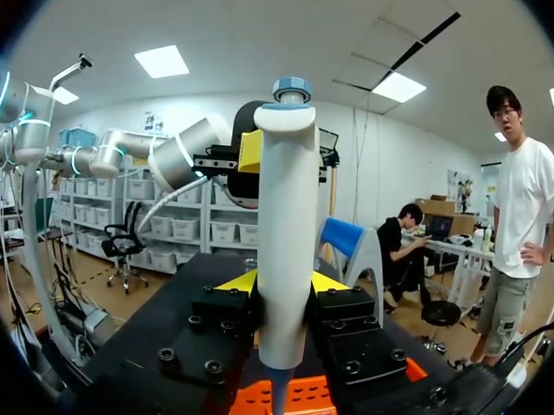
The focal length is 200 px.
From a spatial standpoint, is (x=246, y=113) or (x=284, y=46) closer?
(x=246, y=113)

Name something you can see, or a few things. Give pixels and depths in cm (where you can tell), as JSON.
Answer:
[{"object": "orange bin", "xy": [308, 396]}, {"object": "pipette", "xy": [285, 215], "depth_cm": 7.9}]

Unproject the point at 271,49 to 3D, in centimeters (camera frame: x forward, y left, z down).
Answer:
(160.8, 7.8, -167.7)

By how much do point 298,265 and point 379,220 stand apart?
127.18 inches

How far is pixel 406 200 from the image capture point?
114.91 inches

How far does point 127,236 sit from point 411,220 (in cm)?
274.8

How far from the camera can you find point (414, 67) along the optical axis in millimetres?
1405

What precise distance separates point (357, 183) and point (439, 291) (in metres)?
2.007

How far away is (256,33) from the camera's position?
1.347 m

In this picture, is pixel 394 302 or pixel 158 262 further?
pixel 158 262

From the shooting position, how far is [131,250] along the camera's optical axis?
1596mm

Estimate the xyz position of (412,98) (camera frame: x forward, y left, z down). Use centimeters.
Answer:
(206.7, -199.0, -158.1)

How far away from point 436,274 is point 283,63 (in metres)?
3.697

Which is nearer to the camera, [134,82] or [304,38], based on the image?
[304,38]

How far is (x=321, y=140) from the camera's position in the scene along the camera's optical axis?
77.45 inches

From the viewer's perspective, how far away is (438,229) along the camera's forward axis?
5.336 feet

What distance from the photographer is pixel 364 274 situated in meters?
2.555

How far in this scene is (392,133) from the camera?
285.3 cm
